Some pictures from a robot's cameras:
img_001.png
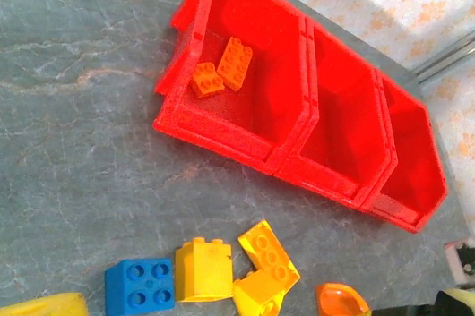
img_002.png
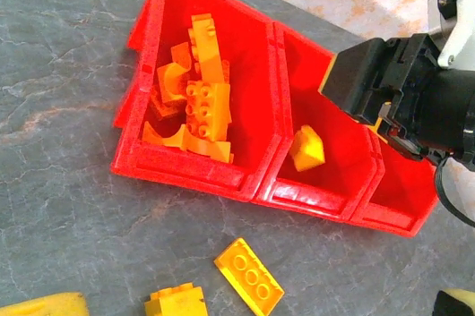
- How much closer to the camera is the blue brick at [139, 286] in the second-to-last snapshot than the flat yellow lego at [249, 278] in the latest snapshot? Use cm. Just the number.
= 9.0
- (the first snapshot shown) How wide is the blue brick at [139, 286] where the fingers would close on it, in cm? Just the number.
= 3.2
